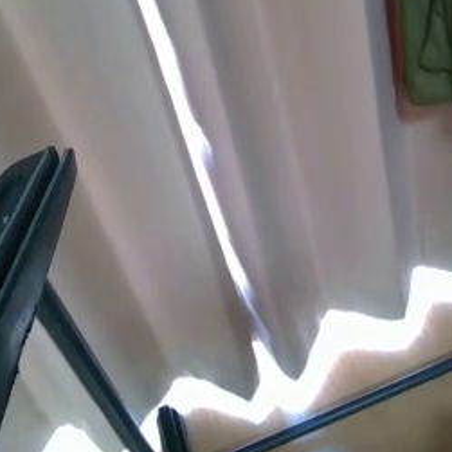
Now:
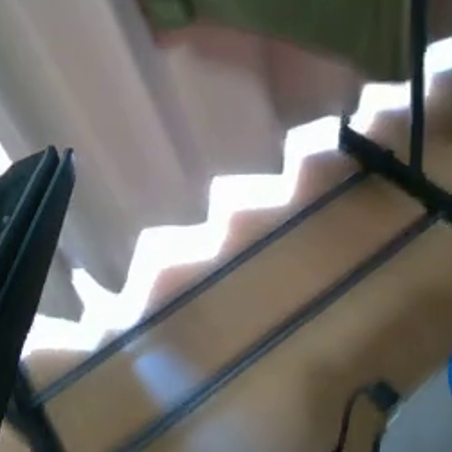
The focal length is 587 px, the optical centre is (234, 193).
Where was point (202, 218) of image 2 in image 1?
[401, 312]
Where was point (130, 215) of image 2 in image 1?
[324, 292]
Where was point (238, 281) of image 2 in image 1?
[436, 395]
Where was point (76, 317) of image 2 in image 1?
[248, 395]
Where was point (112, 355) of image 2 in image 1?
[281, 447]
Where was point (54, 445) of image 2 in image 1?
out of view
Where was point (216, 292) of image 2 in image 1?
[408, 402]
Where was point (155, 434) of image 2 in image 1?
out of view
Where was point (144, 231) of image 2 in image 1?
[331, 312]
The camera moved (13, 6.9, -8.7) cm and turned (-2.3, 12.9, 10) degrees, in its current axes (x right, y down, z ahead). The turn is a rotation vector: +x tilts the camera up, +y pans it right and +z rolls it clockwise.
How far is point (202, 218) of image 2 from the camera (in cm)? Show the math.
Same point in image 1: (401, 312)
Lens distortion: small
Corrected for the turn = (401, 312) rotated by (2.3, -12.9, -10) degrees = (280, 265)
Shift in x = 280 − 202 = 78 px
Pixels from centre = 280 − 234 = 46 px
Depth = (focal length × move right − pixels from centre × move ahead) / shift = (587 × 13 − 46 × (-8.7)) / 78 = (7631 − (-400.2)) / 78 = 8031.2 / 78 = 103.0 cm
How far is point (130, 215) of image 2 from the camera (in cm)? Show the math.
Same point in image 1: (324, 292)
Lens distortion: small
Corrected for the turn = (324, 292) rotated by (2.3, -12.9, -10) degrees = (205, 262)
Shift in x = 205 − 130 = 75 px
Pixels from centre = 205 − 234 = -29 px
Depth = (focal length × move right − pixels from centre × move ahead) / shift = (587 × 13 − (-29) × (-8.7)) / 75 = (7631 − 252.3) / 75 = 7378.7 / 75 = 98.4 cm
